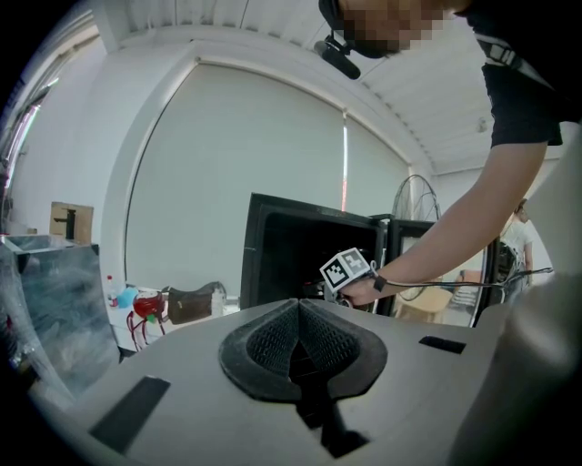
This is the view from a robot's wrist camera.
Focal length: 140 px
Question: State how much farther from the camera the spot at <407, 164> is than the spot at <255, 190>. Roughly is fine. Don't use digits.
Answer: One hundred nine centimetres.

Question: What's the camera depth reading for the fridge located at <299, 251>? Roughly is fine. Don't use digits.
Answer: Fifty-nine centimetres.

Question: Estimate the distance from the camera to the spot at <174, 170>. Roughly is fine. Don't use digits.
Answer: Seventy-one centimetres.

Question: From this vantage point, how far off is the spot at <404, 173>? Roughly is fine. Don't use digits.
Answer: One hundred ninety-four centimetres.

